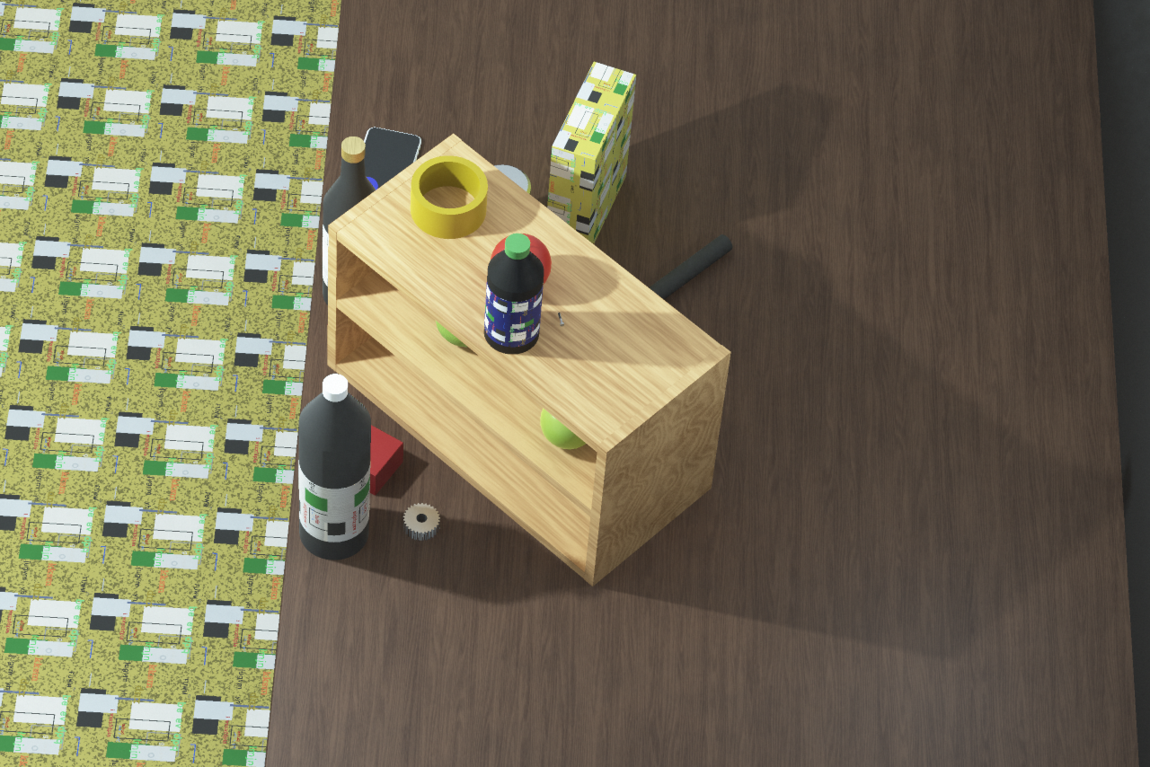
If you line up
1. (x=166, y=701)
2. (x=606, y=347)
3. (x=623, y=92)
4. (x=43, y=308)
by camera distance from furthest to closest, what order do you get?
(x=43, y=308) > (x=166, y=701) > (x=623, y=92) > (x=606, y=347)

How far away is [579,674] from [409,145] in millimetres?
870

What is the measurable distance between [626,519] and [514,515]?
0.172 meters

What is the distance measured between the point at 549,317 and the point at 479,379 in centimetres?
15.9

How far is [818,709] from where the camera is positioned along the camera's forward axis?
4.718 meters

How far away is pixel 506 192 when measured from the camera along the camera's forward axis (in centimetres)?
481.3

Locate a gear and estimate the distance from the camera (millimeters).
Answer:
[421,515], 4845 millimeters

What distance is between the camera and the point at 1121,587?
485.3cm

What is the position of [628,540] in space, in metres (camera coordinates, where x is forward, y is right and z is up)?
(4.805, 0.067, -0.197)

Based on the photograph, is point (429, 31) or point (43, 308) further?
point (43, 308)

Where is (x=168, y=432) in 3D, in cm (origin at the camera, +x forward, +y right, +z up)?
(600.4, -63.8, -7.7)

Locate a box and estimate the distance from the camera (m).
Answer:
[592,150], 4.965 m

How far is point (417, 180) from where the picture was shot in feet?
15.600

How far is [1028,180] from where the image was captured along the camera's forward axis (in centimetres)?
525.1

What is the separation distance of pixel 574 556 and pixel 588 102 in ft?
2.028

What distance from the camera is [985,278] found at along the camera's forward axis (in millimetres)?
5143

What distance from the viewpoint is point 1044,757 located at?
15.402 ft

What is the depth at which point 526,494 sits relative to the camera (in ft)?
15.979

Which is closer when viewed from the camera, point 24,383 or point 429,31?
point 429,31
